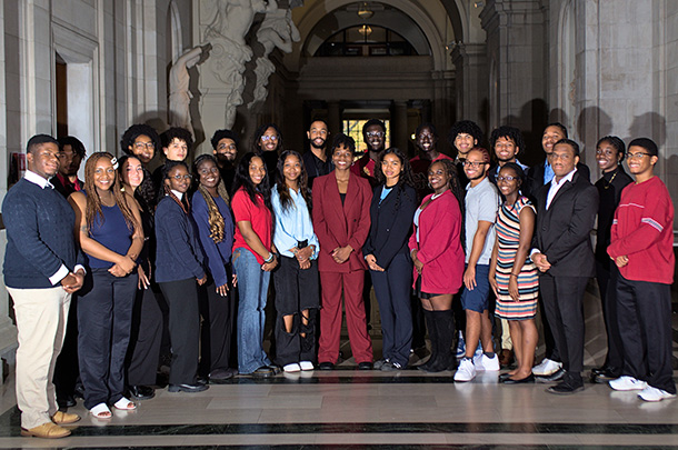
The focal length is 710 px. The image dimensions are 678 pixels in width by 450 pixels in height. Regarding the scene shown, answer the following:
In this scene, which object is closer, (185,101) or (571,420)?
(571,420)

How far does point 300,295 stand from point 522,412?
2.11 m

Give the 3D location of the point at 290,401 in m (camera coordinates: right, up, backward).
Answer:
(-0.35, -1.28, -5.17)

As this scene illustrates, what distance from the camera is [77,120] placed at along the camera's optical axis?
8961mm

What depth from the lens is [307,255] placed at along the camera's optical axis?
5.98 meters

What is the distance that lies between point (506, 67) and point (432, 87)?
598 inches

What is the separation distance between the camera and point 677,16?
850cm

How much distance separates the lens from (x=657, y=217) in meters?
5.00

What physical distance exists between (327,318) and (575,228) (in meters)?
2.22

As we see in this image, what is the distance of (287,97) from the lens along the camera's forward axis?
29828mm

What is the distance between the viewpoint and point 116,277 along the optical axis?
4879 millimetres

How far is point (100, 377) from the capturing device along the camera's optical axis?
489 cm

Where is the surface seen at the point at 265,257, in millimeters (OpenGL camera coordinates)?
(-596, -260, -5762)

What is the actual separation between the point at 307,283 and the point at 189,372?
1.25m

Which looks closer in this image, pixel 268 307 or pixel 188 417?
pixel 188 417

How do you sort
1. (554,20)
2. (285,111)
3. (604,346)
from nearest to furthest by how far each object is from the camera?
(604,346) < (554,20) < (285,111)

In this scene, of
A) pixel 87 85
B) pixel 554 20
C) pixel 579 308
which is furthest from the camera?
pixel 554 20

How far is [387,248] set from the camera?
6016 millimetres

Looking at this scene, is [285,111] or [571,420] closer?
[571,420]

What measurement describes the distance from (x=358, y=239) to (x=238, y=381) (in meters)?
1.53

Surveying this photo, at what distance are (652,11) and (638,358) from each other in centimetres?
560

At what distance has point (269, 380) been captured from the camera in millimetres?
5730

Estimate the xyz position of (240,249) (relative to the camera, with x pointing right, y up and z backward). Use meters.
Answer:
(-0.80, -0.20, -5.83)
